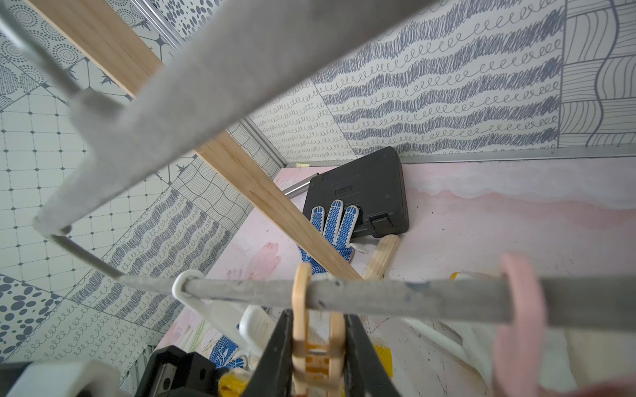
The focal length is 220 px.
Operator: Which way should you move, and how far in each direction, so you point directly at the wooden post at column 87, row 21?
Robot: Adjust 12 centimetres to the left and 11 centimetres up.
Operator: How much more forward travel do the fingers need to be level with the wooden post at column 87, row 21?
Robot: 8 centimetres.
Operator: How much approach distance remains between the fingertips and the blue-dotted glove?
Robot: Looks like 31 centimetres.
